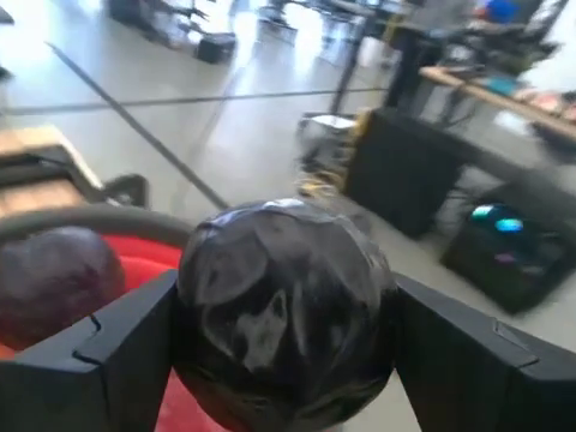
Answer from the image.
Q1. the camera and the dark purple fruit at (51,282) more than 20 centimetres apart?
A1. no

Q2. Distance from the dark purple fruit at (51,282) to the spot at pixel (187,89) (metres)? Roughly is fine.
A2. 3.57 metres

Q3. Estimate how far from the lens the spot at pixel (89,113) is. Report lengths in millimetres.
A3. 2601 millimetres

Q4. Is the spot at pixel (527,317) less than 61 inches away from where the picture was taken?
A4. no

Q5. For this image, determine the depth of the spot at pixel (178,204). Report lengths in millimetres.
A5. 2066 millimetres

